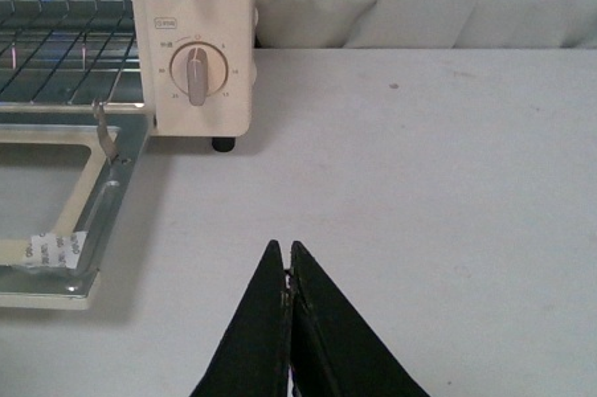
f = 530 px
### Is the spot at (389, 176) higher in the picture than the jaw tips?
Yes.

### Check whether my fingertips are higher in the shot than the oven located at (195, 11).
No.

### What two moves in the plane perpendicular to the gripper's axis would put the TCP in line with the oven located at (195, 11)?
0.028 m to the left, then 0.022 m down.

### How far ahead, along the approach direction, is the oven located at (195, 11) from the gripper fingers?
0.229 m.

